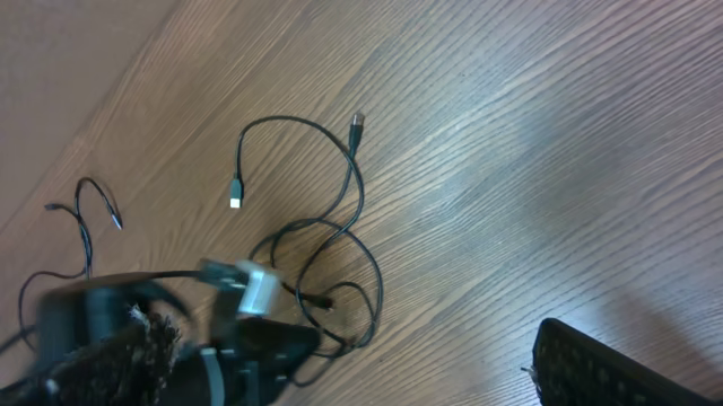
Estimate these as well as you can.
From where the picture was taken, the surface at x=134, y=80 is about 57.4 centimetres away.
By my estimate, the surface at x=301, y=193 is 48.6 centimetres from the camera.
Out of the surface at x=198, y=284 and the surface at x=242, y=82, closest to the camera is the surface at x=242, y=82.
The photo places the surface at x=452, y=327 at a depth of 43.3 centimetres.
When the surface at x=368, y=160 and the surface at x=249, y=241 are compared by camera distance, the farther is the surface at x=249, y=241.
In the real scene, the surface at x=242, y=82 and the surface at x=249, y=241 are separated by 22.3 centimetres, point to point.
